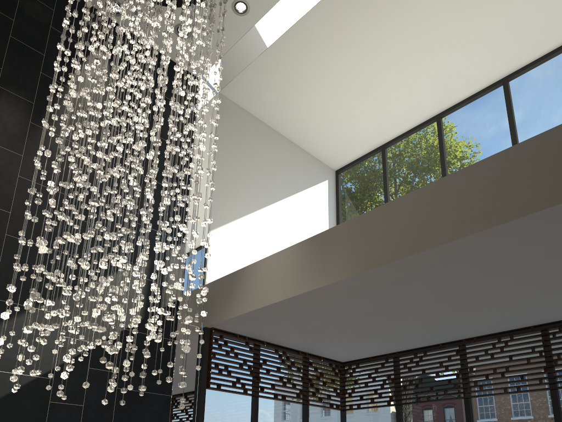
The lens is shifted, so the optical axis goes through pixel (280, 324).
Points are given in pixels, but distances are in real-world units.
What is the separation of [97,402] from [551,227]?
3.71 m

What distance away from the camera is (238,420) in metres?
5.15

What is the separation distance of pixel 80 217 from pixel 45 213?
0.22m

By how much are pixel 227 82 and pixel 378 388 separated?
4.25 meters

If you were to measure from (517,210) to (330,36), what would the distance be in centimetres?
356

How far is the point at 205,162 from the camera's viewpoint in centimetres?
560

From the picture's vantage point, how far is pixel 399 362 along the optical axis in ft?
19.4

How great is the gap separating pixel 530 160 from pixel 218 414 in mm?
3597

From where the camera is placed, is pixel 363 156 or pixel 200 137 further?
pixel 363 156

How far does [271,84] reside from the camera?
5883 mm

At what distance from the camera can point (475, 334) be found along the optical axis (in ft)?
16.8

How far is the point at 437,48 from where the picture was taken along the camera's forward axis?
5343mm

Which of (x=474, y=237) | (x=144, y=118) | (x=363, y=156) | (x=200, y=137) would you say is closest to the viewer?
(x=474, y=237)

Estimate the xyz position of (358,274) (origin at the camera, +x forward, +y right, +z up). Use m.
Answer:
(3.65, 0.60, 0.39)

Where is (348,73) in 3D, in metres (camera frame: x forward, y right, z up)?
(5.71, 0.81, 3.02)

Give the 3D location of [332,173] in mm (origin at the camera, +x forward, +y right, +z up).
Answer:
(7454, 808, 2383)

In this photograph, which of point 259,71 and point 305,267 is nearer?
point 305,267

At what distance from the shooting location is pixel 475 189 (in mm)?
3079

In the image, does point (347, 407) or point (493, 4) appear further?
point (347, 407)

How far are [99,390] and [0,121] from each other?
8.01ft

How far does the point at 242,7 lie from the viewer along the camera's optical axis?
16.3 feet

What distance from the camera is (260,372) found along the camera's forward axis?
5.38 meters

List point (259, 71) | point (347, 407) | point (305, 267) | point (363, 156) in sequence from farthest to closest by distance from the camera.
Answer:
1. point (363, 156)
2. point (347, 407)
3. point (259, 71)
4. point (305, 267)
